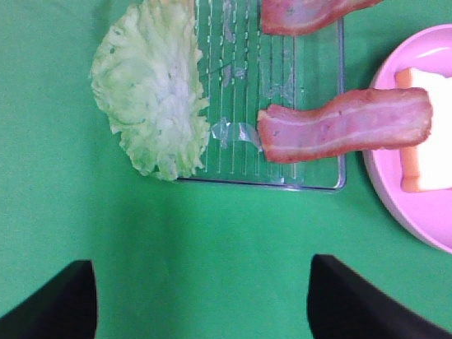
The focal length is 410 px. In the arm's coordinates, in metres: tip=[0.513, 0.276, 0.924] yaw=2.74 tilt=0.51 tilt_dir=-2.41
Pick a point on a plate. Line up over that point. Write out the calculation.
Plate: pixel (433, 215)
Where the gripper would land: (135, 243)
Gap right in the image ≈ 0.263 m
Gap up in the image ≈ 0.025 m
Image right, in the arm's axes = (cos(yaw), sin(yaw)) = (cos(2.74), sin(2.74)) = (-0.920, 0.391)
Image up, in the arm's axes = (-sin(yaw), cos(yaw)) = (-0.391, -0.920)
Move = gap right * image right + gap up * image up = 0.263 * (-0.920, 0.391) + 0.025 * (-0.391, -0.920) = (-0.252, 0.080) m
New position = tip + move = (0.513, 0.276) + (-0.252, 0.080) = (0.261, 0.356) m
Distance to move = sqrt((-0.252)^2 + 0.080^2) = 0.264 m
Lined up to begin with (within 0.02 m)? 0.264 >= 0.02, so no
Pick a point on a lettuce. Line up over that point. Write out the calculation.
Lettuce: pixel (147, 88)
Where the gripper would land: (135, 243)
Gap right in the image ≈ -0.001 m
Gap up in the image ≈ 0.100 m
Image right, in the arm's axes = (cos(yaw), sin(yaw)) = (cos(2.74), sin(2.74)) = (-0.920, 0.391)
Image up, in the arm's axes = (-sin(yaw), cos(yaw)) = (-0.391, -0.920)
Move = gap right * image right + gap up * image up = -0.001 * (-0.920, 0.391) + 0.100 * (-0.391, -0.920) = (-0.038, -0.092) m
New position = tip + move = (0.513, 0.276) + (-0.038, -0.092) = (0.475, 0.184) m
Distance to move = sqrt((-0.038)^2 + (-0.092)^2) = 0.100 m
Lined up to begin with (within 0.02 m)? 0.100 >= 0.02, so no
